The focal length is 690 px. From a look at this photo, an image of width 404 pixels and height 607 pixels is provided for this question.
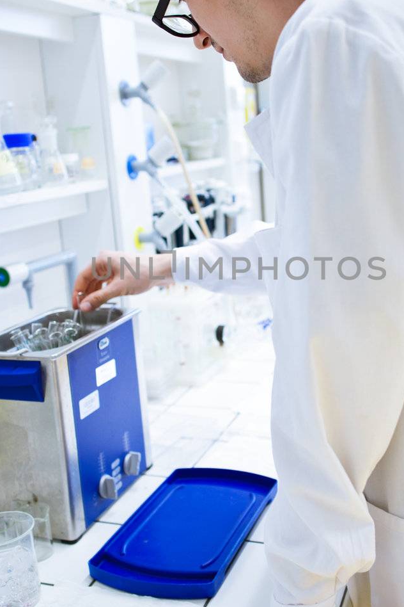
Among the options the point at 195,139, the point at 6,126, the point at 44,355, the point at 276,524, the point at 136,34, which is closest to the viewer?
the point at 276,524

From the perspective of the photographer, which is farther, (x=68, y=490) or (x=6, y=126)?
(x=6, y=126)

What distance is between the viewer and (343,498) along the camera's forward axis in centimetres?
68

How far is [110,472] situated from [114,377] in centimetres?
16

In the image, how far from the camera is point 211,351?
187 centimetres

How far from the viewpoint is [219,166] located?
2452mm

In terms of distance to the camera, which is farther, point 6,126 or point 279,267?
point 6,126

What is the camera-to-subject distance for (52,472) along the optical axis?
1.09 m

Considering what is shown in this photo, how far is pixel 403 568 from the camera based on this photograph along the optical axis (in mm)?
777

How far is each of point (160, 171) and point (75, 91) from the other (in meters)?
0.29

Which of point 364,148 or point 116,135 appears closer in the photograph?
point 364,148

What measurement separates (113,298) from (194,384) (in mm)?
526

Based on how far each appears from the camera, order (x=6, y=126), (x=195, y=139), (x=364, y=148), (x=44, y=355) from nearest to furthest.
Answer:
(x=364, y=148)
(x=44, y=355)
(x=6, y=126)
(x=195, y=139)

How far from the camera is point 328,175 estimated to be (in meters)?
0.63

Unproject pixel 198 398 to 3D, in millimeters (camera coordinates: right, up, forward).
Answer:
(-7, -226, 1664)

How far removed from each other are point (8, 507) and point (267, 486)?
427 mm

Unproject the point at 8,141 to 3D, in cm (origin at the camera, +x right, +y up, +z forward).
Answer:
(-37, 31, 133)

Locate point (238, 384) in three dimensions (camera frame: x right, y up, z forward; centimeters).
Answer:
(9, -20, 173)

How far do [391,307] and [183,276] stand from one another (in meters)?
0.73

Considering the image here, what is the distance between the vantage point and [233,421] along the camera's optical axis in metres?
1.52

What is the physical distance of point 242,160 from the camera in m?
2.55

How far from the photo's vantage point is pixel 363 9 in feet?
2.05

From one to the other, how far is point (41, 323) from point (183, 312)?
1.76 ft
